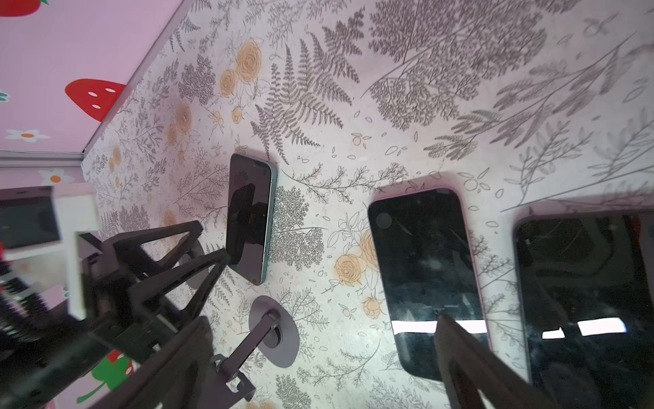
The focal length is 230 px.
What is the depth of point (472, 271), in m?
0.166
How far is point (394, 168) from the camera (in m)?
0.194
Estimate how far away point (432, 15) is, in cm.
16.7
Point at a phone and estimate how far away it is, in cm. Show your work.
Location: (253, 173)
Endpoints: (243, 277), (254, 159)
Size in pixels = √((254 - 243)² + (277 - 159)²) = 119 px
Actual size ≈ 14.7 cm
Distance = focal length · actual size / size in pixels = 230 · 14.7 / 119 = 28.4 cm
